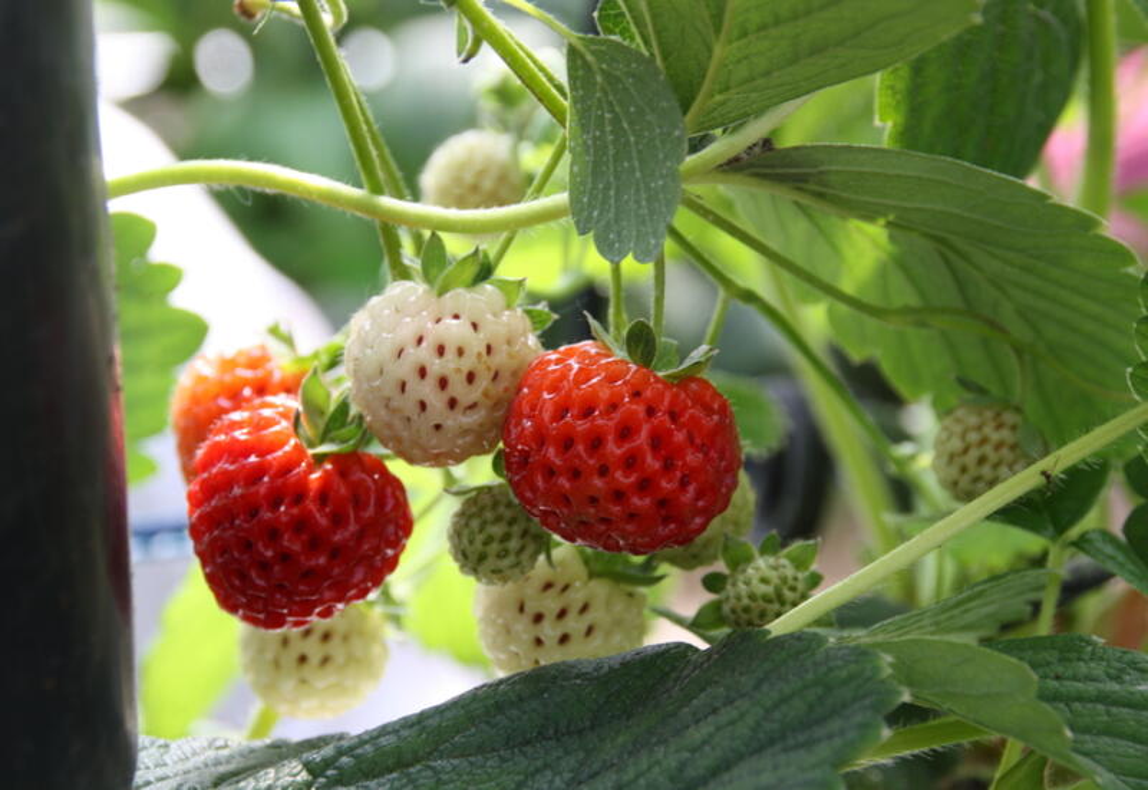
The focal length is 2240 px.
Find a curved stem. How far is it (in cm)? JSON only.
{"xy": [340, 194], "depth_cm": 30.9}
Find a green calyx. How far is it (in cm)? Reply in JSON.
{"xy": [653, 351], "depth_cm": 30.9}
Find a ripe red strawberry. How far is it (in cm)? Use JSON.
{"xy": [617, 451], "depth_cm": 29.9}
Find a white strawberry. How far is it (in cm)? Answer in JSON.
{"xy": [438, 368], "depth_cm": 30.5}
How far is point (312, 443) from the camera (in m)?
0.33
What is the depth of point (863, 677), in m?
0.27
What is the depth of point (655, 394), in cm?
30.2
